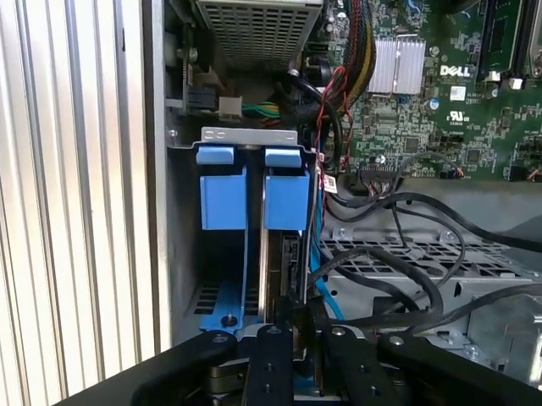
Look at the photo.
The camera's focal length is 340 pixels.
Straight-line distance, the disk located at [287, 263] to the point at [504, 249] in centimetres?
About 22cm.
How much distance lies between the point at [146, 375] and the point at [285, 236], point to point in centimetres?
~10cm
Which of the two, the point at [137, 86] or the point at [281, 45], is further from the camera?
The farther one is the point at [137, 86].
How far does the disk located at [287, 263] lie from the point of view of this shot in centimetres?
Close to 17cm.
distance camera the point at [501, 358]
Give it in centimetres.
That's 20cm.
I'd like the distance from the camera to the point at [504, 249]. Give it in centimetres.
It's 28cm away.
